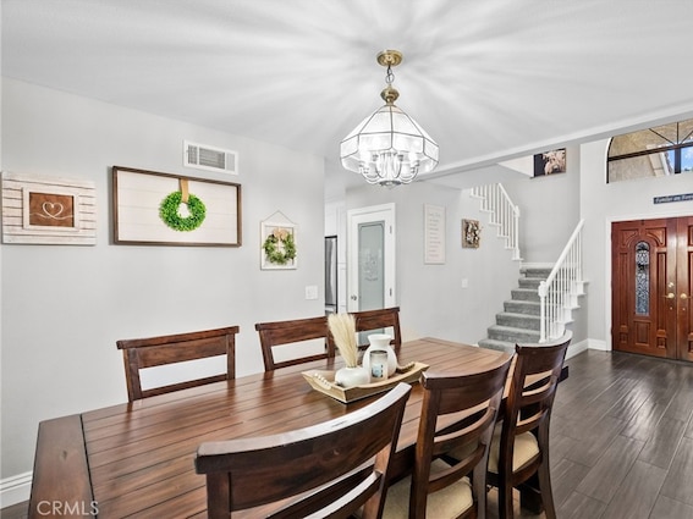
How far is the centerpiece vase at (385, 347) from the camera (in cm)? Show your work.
Opposite edges: (382, 333), (382, 379)
Physical span ≈ 22.5 cm
Span in the image = 379 - 333 = 46 px
Focal length ≈ 360 px
Depth = focal length · physical span / span in the image = 360 · 22.5 / 46 = 176.1 cm
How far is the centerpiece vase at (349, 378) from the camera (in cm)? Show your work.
Opposite edges: (334, 377), (369, 376)
Physical span ≈ 15.8 cm
Span in the image = √((369 - 334)² + (377 - 376)²) = 35 px
Depth = focal length · physical span / span in the image = 360 · 15.8 / 35 = 162.5 cm
